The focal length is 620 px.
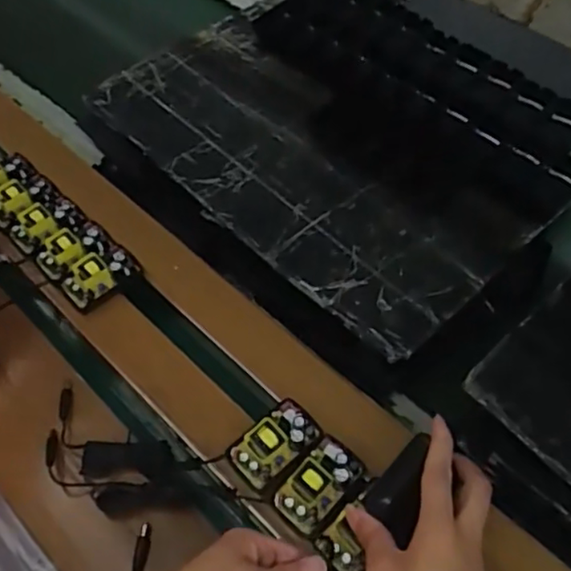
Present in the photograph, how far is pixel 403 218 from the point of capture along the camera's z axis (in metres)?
0.599

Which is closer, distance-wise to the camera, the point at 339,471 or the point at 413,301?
the point at 339,471

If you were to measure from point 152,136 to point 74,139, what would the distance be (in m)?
0.137

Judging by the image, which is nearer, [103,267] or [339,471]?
[339,471]

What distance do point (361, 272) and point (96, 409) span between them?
0.271 m

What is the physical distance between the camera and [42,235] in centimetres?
59.3

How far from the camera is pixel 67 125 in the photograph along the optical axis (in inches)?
31.00

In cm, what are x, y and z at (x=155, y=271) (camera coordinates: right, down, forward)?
(-12.4, -1.4, 59.4)

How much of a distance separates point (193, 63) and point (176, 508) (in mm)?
515

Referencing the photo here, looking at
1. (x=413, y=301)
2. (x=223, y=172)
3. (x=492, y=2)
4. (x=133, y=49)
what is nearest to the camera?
(x=492, y=2)

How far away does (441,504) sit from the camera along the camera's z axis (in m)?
0.394

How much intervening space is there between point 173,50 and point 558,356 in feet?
1.899

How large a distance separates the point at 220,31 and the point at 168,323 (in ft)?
1.354

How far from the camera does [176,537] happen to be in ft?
1.692

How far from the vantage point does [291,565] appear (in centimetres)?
42.1

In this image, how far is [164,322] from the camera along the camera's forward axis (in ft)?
1.865

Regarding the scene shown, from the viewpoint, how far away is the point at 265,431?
18.69 inches

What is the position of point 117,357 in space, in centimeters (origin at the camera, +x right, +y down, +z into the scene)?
(-14.5, 6.1, 54.0)

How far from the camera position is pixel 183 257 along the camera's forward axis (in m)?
0.600

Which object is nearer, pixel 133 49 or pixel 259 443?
pixel 259 443

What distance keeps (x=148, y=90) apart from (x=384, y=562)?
56.7cm

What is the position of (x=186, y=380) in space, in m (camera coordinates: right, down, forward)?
(-0.084, 0.080, 0.530)

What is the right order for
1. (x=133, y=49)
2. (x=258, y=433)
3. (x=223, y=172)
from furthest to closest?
(x=133, y=49), (x=223, y=172), (x=258, y=433)
